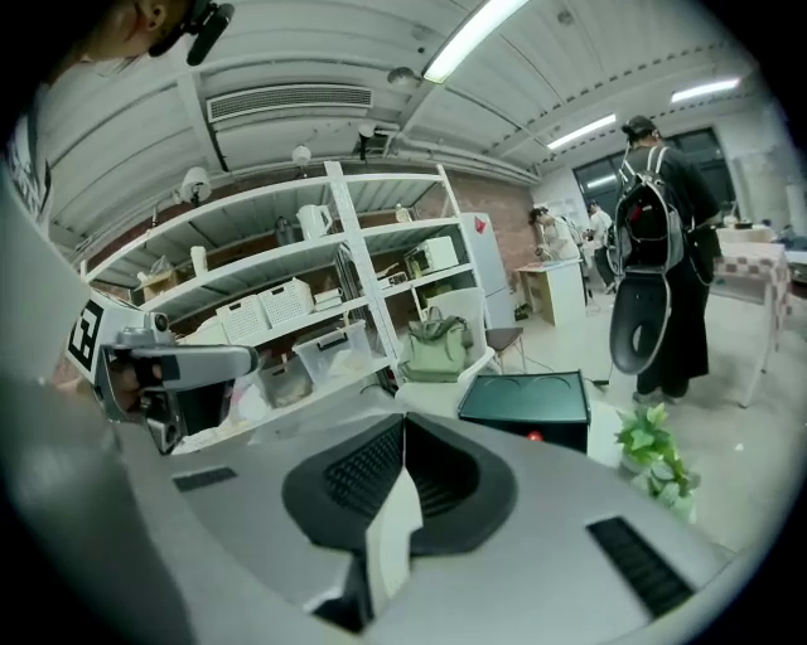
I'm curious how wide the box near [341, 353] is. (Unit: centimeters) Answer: 39.2 centimetres
